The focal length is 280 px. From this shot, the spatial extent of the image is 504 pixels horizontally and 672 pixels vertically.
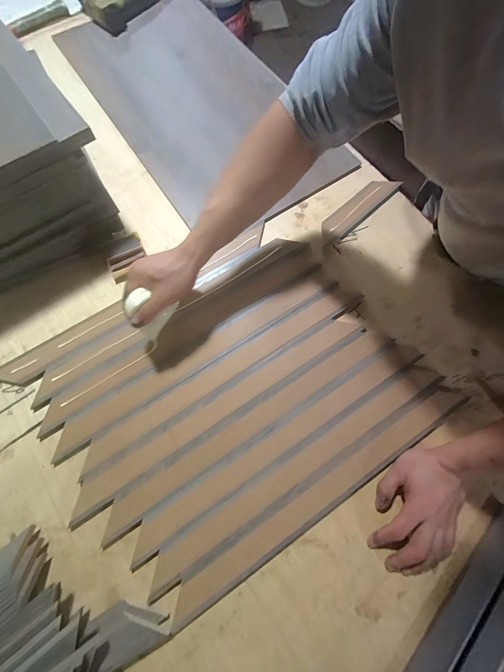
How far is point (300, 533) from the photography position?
1.276ft

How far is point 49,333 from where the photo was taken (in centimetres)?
46.4

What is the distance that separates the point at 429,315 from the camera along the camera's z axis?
486 mm

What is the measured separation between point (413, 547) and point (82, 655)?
41.9cm

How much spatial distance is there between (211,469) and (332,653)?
0.894 feet

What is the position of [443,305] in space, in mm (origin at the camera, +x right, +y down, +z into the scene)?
(344, -56, 498)

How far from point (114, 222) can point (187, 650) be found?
64.1cm

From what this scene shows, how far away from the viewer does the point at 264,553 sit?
38.0 cm

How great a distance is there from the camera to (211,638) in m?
0.36

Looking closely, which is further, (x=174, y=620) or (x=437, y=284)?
(x=437, y=284)

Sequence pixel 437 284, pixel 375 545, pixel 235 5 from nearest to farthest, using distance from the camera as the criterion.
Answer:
pixel 375 545, pixel 437 284, pixel 235 5

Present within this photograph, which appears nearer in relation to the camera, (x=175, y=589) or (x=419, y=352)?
(x=175, y=589)

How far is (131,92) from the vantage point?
62.4cm

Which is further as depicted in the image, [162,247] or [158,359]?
[162,247]

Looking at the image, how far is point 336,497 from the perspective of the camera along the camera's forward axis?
0.40 meters

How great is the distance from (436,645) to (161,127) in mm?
979

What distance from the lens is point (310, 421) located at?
42.7 centimetres

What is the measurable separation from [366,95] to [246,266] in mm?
279

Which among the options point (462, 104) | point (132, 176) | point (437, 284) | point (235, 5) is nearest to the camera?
point (462, 104)

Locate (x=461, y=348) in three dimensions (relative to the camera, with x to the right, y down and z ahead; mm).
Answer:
(358, 22, 475)

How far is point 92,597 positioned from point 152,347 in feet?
1.12

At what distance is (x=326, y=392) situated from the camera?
0.44 m

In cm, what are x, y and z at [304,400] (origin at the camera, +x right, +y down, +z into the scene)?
(8.2, 10.1, 43.5)
